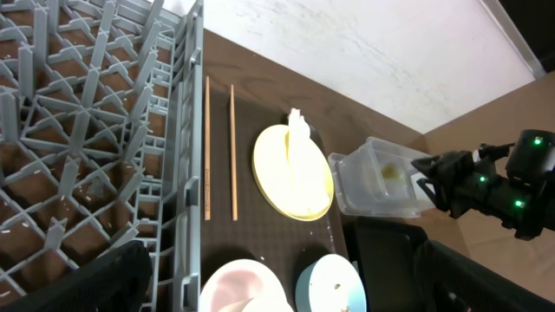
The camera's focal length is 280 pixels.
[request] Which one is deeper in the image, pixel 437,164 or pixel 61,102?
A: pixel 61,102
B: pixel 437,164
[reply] B
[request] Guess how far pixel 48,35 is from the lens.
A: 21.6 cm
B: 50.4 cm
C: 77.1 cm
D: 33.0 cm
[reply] D
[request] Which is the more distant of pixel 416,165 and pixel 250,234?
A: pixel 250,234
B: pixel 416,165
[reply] B
